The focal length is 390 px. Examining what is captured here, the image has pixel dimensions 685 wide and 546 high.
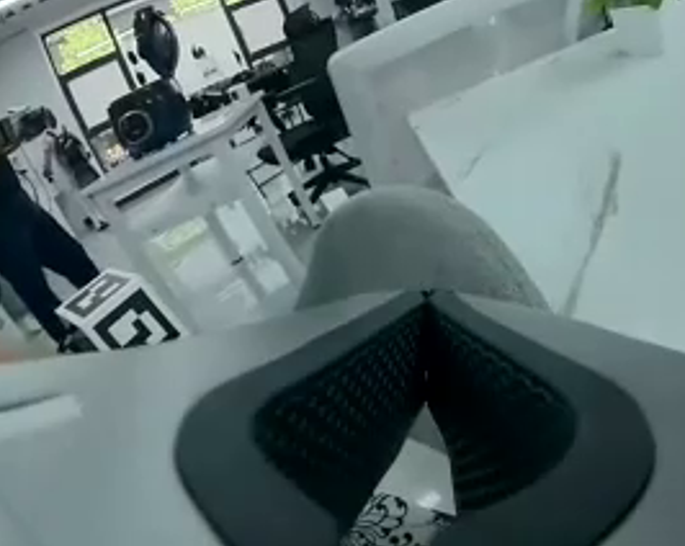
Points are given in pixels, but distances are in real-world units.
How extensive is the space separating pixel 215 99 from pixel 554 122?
8.683 ft

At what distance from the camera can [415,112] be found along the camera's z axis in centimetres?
51.7

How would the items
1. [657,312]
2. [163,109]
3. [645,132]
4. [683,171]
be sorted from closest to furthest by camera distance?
[657,312] → [683,171] → [645,132] → [163,109]

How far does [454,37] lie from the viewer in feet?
1.405

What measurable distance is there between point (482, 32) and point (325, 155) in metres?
1.958

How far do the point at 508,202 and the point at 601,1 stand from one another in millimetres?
312

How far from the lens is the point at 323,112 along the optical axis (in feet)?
6.647

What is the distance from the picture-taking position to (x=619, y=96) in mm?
285

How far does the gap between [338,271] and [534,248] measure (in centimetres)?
16.1

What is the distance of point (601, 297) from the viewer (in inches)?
6.73

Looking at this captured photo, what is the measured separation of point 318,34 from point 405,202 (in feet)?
6.941

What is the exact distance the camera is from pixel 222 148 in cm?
125.0

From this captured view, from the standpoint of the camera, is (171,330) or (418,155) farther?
(418,155)

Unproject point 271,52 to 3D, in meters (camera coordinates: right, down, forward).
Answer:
(-1.011, -2.657, 4.419)

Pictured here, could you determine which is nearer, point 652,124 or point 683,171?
point 683,171

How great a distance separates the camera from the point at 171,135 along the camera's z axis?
131.4 cm

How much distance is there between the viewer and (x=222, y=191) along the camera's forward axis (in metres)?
1.386

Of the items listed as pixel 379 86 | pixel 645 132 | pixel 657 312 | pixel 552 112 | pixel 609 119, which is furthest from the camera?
pixel 379 86

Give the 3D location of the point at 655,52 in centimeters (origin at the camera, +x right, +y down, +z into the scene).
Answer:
(35.5, -22.1, 29.9)

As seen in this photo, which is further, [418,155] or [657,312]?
[418,155]

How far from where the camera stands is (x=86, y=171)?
4483mm

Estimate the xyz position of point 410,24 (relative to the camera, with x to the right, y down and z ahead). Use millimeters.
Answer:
(71, -278, 377)

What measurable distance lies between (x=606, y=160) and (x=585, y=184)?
0.030 metres
